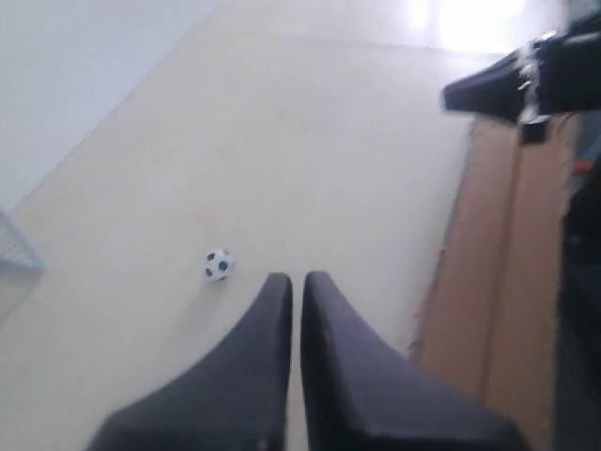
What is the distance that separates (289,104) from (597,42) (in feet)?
1.74

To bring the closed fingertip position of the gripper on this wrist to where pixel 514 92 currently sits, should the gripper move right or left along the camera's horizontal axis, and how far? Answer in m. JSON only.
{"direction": "right", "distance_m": 0.181}

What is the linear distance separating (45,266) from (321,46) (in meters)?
0.65

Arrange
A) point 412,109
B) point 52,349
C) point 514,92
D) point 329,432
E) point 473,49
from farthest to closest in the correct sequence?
1. point 473,49
2. point 412,109
3. point 52,349
4. point 514,92
5. point 329,432

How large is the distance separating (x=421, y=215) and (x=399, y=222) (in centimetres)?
2.9

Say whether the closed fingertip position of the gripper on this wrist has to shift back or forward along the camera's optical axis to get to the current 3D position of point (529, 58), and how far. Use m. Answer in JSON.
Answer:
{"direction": "forward", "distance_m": 0.265}

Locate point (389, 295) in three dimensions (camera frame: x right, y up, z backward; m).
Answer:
(0.101, -0.101, -0.515)

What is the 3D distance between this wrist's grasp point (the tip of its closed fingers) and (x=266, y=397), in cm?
5.9

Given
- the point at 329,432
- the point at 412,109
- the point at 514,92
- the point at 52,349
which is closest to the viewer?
the point at 329,432

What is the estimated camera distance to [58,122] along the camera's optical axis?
2.360 ft

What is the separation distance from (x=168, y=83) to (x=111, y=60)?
140mm

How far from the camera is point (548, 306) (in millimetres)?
453

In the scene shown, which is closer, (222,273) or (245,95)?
(222,273)

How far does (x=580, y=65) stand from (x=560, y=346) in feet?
0.87

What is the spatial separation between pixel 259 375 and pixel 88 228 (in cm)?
65.4

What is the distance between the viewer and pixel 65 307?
22.15 inches

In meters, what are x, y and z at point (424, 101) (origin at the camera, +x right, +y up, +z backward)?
(0.209, 0.170, -0.767)

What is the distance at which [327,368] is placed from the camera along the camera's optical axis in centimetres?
7.3

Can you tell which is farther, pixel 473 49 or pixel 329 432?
pixel 473 49

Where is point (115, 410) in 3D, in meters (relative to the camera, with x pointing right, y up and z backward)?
(-0.182, -0.204, -0.464)

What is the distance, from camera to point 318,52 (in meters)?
0.94

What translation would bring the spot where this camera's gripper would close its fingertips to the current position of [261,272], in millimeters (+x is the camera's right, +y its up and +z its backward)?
(-47, -51, -440)

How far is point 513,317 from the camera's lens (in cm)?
45.4

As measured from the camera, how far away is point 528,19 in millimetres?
916

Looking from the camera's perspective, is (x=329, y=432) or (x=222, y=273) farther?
(x=222, y=273)

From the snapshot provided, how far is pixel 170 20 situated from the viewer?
916 mm

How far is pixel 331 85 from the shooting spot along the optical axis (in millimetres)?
839
